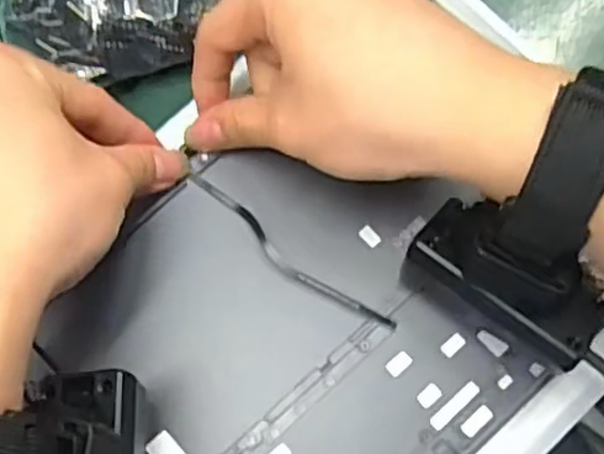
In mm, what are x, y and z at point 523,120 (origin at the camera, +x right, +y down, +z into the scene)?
(67, -32, 227)

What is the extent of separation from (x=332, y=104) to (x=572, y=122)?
0.247 ft

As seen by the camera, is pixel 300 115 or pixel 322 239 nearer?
pixel 300 115

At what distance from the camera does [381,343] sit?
29.2 centimetres

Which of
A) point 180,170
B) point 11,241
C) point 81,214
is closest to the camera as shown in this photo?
point 11,241

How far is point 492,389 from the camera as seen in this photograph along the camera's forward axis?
288 mm

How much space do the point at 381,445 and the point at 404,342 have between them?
0.04 m

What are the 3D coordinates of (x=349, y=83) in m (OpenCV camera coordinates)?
(0.015, -0.046, 0.242)

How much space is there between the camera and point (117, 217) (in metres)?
0.25

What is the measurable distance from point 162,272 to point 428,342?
111 mm

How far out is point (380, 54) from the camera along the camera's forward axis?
0.24m

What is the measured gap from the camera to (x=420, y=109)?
0.23 meters

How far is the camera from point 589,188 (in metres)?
0.22

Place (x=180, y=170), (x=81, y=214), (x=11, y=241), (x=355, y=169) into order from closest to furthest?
(x=11, y=241) < (x=81, y=214) < (x=355, y=169) < (x=180, y=170)

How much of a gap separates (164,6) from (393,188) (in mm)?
120

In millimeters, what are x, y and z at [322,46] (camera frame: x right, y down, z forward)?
(7, -58, 242)

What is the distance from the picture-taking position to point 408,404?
0.943ft

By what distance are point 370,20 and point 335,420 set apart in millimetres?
148

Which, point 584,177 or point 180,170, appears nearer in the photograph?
point 584,177

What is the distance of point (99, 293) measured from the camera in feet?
1.01

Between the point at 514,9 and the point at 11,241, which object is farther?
the point at 514,9

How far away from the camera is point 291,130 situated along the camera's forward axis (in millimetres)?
258

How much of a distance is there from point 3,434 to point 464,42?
178 mm
